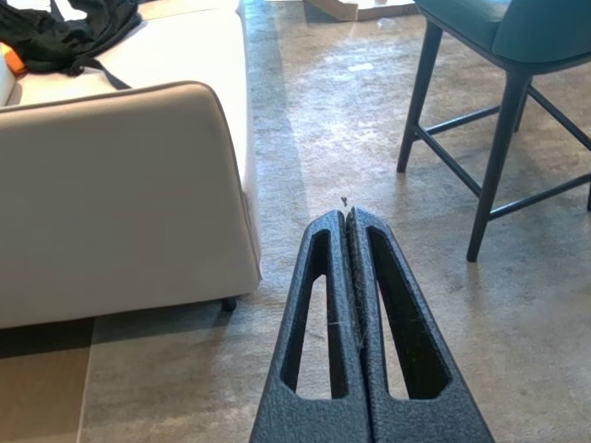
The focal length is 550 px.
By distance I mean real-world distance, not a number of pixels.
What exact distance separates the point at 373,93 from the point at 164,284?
106.0 cm

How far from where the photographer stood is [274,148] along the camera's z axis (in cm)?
170.2

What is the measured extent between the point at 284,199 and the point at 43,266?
698 millimetres

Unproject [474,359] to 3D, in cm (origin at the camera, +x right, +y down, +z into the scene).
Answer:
(39.4, 30.5, 117.5)

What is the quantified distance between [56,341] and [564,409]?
3.810ft

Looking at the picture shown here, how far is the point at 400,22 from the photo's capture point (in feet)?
7.013

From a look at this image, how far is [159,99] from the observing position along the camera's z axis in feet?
2.641

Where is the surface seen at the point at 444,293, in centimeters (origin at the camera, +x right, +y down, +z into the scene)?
(36.0, 17.5, 129.8)

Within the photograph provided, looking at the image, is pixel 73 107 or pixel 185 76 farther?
pixel 185 76

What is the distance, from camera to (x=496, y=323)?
122.9cm

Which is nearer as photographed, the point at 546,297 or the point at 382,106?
the point at 546,297

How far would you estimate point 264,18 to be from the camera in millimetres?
2230

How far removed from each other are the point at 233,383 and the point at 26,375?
49.7 centimetres

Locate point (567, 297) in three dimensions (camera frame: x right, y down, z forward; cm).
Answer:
(64.2, 18.0, 125.7)

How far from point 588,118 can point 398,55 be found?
2.220 feet

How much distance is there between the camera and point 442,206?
4.871 ft

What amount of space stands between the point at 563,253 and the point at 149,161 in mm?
1033

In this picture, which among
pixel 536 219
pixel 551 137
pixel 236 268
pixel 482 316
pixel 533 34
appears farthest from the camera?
pixel 551 137

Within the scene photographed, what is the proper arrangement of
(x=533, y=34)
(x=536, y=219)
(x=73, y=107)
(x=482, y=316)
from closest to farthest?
(x=73, y=107)
(x=533, y=34)
(x=482, y=316)
(x=536, y=219)

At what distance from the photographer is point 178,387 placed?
119.3 cm

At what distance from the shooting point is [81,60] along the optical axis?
51.79 inches

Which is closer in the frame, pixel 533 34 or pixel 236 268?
pixel 533 34

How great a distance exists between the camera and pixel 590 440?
104.0 cm
